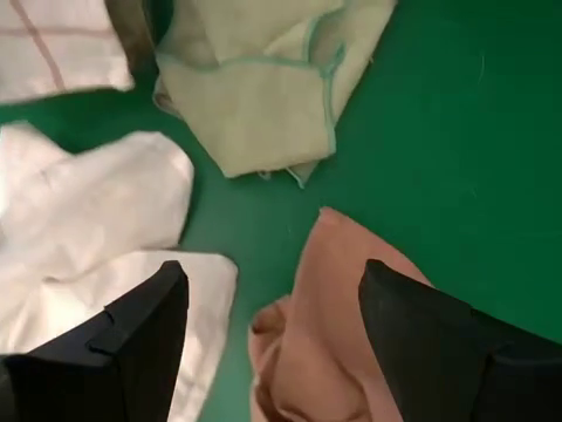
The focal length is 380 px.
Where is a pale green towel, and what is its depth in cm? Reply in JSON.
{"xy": [264, 60], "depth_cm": 30.4}
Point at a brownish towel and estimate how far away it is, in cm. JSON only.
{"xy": [319, 385], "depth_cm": 27.6}
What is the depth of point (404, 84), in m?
0.336
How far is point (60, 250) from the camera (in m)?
0.287
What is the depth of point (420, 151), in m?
0.327
